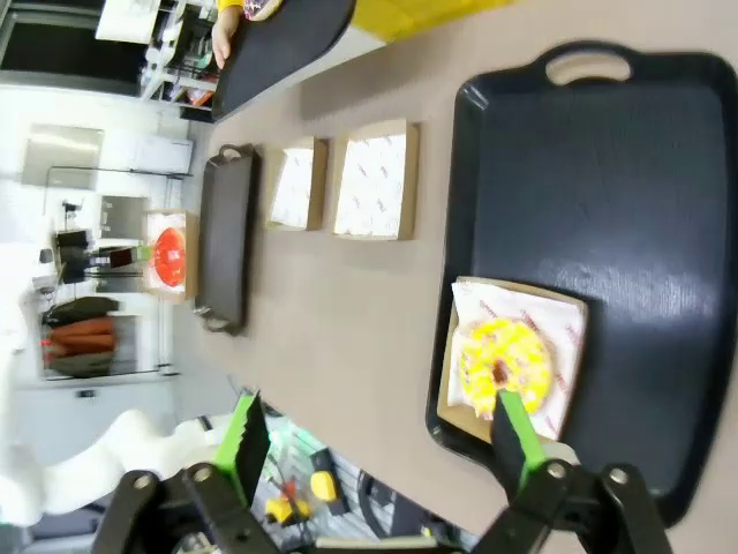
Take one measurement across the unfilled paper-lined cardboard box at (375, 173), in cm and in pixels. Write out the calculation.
True size ~ 15.1 cm
Edges: (375, 124), (375, 239)
Apparent size = 239 - 124 = 115 px
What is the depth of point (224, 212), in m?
0.908
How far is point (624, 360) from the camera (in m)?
0.304
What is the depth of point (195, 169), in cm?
363.2
